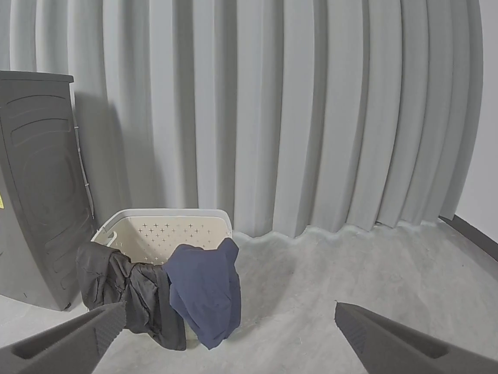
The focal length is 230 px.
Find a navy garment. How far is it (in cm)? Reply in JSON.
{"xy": [205, 295], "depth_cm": 46.6}
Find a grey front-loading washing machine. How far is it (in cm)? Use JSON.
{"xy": [21, 235], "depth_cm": 53.5}
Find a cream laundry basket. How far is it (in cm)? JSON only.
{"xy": [148, 235], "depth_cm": 75.7}
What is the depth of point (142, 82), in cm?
91.4
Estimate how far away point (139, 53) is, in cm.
86.2
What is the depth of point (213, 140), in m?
0.961
